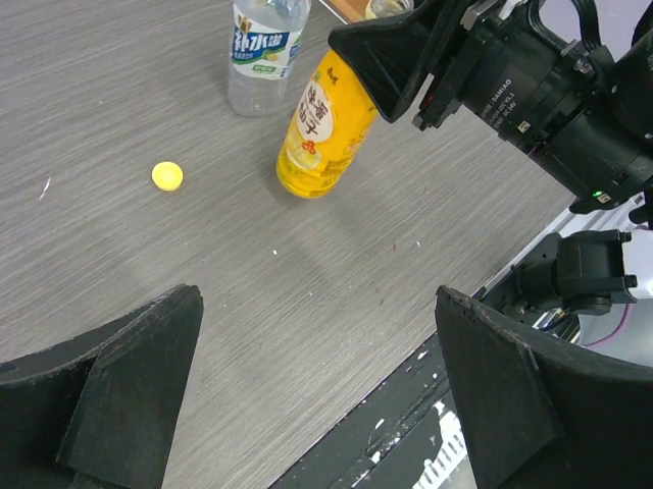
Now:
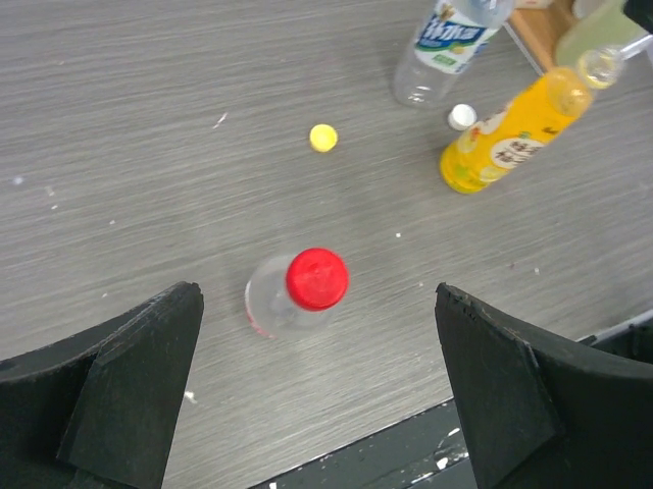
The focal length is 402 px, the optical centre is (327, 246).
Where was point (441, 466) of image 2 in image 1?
[375, 460]
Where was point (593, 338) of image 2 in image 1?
[483, 290]
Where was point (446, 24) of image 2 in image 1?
[249, 36]
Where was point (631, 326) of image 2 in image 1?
[512, 267]
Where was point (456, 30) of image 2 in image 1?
[261, 39]
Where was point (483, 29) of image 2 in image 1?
[286, 33]
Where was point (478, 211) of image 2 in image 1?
[348, 203]
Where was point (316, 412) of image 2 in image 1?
[239, 456]
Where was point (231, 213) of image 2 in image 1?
[87, 286]
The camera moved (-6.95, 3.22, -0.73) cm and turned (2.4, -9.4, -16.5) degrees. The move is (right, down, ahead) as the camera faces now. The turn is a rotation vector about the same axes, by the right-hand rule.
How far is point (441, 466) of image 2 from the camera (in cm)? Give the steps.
Same point in image 1: (375, 460)
Lens distortion: small
With the camera's turn undone = (375, 460) rotated by (-2.4, 9.4, 16.5) degrees = (376, 501)
Shift in x = 376 − 441 = -65 px
Pixels from centre = 376 − 327 = 49 px
Depth = (focal length × move right − pixels from centre × move ahead) ÷ shift = (402 × (-6.95) − 49 × (-0.73)) ÷ (-65) = (-2793.9 − (-35.77)) ÷ (-65) = -2758.13 ÷ (-65) = 42.4 cm
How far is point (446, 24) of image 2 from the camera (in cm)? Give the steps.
Same point in image 1: (249, 36)
Lens distortion: small
With the camera's turn undone = (249, 36) rotated by (-2.4, 9.4, 16.5) degrees = (374, 54)
Shift in x = 374 − 446 = -72 px
Pixels from centre = 374 − 327 = 47 px
Depth = (focal length × move right − pixels from centre × move ahead) ÷ shift = (402 × (-6.95) − 47 × (-0.73)) ÷ (-72) = (-2793.9 − (-34.31)) ÷ (-72) = -2759.59 ÷ (-72) = 38.3 cm
